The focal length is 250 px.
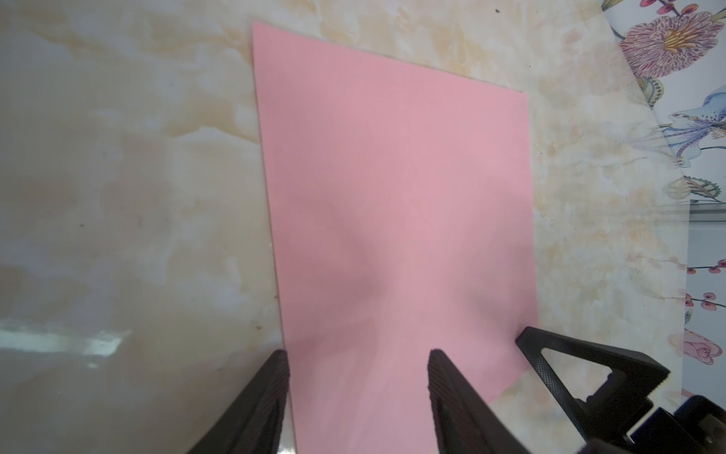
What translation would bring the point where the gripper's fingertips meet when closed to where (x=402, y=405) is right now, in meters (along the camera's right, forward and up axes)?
(0.021, 0.031, -0.035)

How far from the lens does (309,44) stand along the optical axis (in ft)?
0.34

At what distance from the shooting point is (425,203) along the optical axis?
13.5cm

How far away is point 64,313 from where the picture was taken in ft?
0.22

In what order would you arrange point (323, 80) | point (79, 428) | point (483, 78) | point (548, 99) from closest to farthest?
point (79, 428), point (323, 80), point (483, 78), point (548, 99)

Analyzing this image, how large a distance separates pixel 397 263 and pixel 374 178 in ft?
0.13

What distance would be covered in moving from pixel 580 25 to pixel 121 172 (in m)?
0.37

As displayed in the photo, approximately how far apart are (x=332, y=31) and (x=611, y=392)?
0.25 m

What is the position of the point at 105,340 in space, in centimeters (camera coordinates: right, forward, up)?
(-7.2, 7.2, -3.2)

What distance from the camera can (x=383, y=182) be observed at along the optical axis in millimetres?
121

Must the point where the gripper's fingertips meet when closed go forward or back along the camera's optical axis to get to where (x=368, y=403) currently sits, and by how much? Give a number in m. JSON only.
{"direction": "forward", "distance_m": 0.021}

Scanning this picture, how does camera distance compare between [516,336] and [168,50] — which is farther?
[516,336]

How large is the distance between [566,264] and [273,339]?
0.24 m

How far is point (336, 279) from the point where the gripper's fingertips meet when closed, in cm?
3.2

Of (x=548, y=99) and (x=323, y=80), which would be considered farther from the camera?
(x=548, y=99)

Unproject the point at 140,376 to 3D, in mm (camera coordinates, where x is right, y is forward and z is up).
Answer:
(-66, 76, -44)

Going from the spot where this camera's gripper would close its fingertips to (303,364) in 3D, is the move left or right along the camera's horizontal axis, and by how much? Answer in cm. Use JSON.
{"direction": "left", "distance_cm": 2.2}

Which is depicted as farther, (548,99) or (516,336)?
(548,99)

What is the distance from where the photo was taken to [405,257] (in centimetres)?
12.8

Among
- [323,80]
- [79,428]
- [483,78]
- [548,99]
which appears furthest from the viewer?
[548,99]

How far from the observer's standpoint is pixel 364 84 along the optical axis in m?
0.12

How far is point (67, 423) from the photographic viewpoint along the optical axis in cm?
6.8

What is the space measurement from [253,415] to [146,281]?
0.05 m

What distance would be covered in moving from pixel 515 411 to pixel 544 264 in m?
0.10

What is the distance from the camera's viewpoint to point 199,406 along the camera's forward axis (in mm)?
83

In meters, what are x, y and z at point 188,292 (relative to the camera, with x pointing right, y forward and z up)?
(-0.055, 0.082, -0.022)

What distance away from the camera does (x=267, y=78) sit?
0.10m
